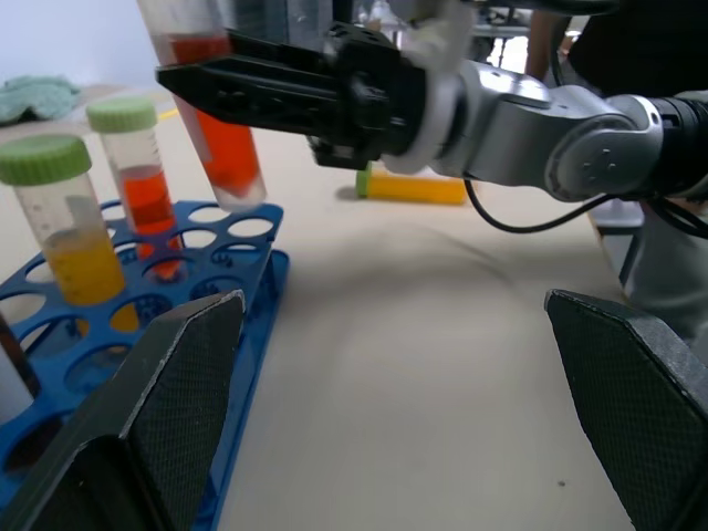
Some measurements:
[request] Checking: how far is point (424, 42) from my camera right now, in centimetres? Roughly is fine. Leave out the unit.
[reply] 20
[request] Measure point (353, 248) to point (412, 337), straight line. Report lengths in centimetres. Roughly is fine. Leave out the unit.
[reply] 10
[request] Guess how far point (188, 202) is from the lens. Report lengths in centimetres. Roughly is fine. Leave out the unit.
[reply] 29
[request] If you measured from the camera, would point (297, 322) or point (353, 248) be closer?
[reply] point (297, 322)
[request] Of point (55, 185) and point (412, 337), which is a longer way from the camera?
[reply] point (412, 337)
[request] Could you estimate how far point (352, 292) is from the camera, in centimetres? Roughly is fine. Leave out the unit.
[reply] 28
